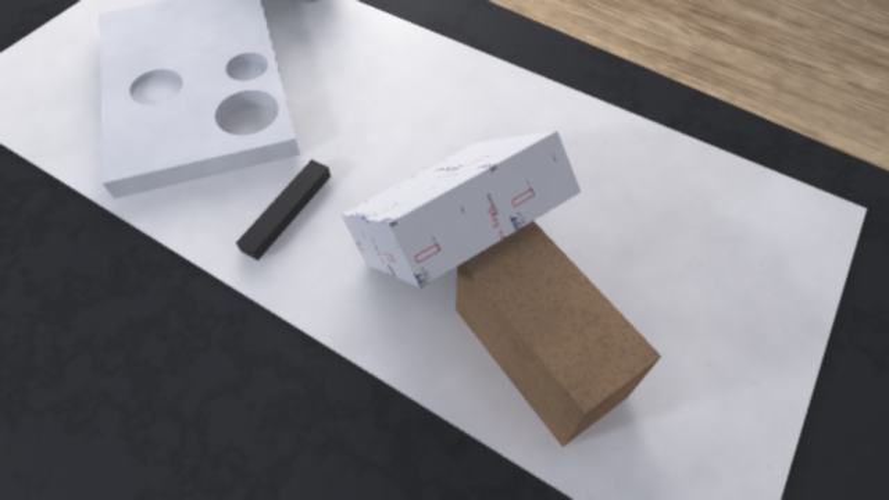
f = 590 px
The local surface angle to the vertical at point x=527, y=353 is 1°.
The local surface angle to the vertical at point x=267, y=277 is 90°.
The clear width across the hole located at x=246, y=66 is 3.4 centimetres.
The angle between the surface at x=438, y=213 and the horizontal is 44°.
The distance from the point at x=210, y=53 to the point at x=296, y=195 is 16.5 centimetres.
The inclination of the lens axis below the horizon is 58°.
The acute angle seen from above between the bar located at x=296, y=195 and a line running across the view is 60°.
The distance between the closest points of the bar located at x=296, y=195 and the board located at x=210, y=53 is 1.8 centimetres.
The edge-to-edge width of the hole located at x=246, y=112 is 4.8 centimetres.
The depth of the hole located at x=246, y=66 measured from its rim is 0.9 centimetres.
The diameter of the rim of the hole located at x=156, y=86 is 4.0 centimetres.
